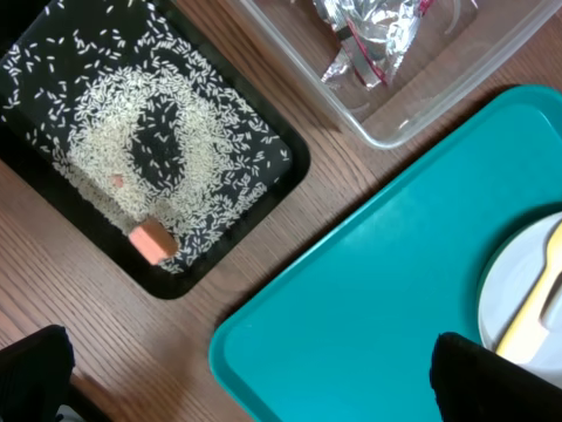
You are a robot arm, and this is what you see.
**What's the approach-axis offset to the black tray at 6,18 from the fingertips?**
271mm

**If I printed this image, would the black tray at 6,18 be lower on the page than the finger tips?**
no

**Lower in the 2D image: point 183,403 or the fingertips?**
point 183,403

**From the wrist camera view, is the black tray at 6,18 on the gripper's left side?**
yes

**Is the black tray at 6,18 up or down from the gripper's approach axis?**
up

